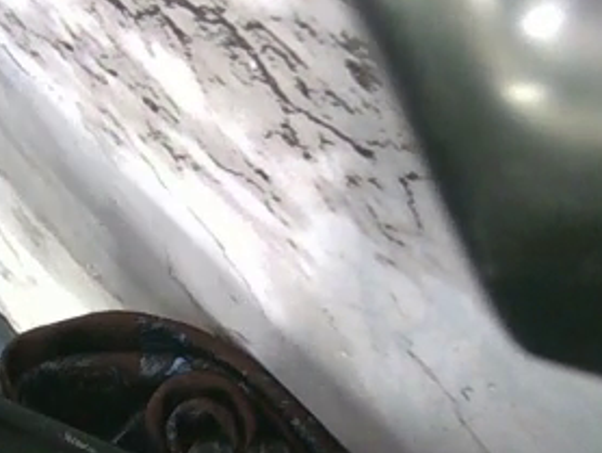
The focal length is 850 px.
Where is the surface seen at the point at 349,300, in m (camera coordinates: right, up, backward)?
(0.006, -0.009, -0.100)

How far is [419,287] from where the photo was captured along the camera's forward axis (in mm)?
86

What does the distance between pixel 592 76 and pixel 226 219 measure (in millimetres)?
65

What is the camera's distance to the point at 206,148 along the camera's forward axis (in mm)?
106

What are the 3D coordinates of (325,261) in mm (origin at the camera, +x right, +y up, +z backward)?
(3, -4, -99)

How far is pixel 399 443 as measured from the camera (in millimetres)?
111

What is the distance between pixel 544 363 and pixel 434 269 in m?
0.014

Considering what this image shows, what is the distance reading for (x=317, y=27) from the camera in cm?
7.6

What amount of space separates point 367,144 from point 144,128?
0.048 metres

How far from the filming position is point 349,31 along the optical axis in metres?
0.072

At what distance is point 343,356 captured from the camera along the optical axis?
110 mm

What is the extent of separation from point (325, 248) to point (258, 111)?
0.056 feet

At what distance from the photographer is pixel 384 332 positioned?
9.7cm

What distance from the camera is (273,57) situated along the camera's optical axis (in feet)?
0.274

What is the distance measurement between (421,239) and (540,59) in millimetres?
26

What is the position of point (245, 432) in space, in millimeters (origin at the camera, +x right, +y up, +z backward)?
(-9, -33, -133)

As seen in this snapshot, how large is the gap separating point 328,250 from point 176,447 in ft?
0.183

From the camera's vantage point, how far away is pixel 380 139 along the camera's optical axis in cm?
7.8
